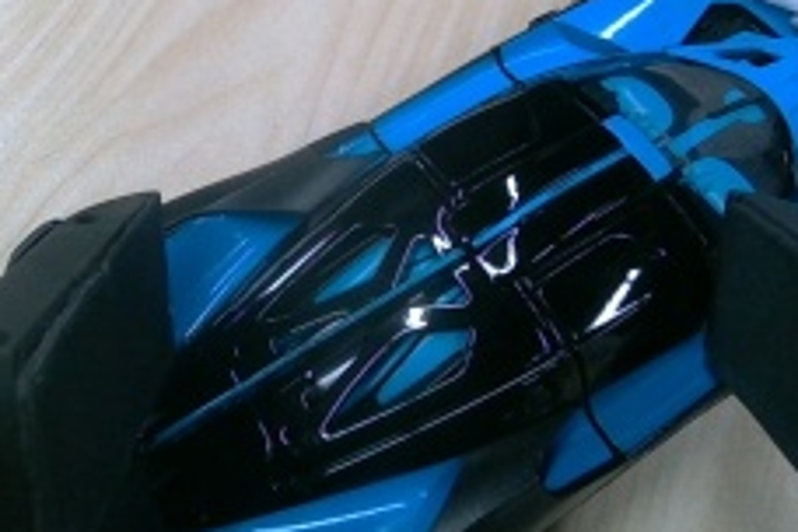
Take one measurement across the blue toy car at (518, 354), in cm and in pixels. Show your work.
Real size ≈ 6.0 cm
Endpoints: (393, 111), (589, 490)
Size in pixels = √((589 - 393)² + (490 - 111)²) = 427 px
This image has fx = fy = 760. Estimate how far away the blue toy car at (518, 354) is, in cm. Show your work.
Depth = focal length × real size / size in pixels = 760 × 6.0 / 427 = 10.7 cm
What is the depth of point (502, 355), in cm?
9.7
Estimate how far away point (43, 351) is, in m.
0.064
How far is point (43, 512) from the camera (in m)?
0.063
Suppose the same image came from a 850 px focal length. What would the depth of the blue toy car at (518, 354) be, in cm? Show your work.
Depth = focal length × real size / size in pixels = 850 × 6.0 / 427 = 11.9 cm
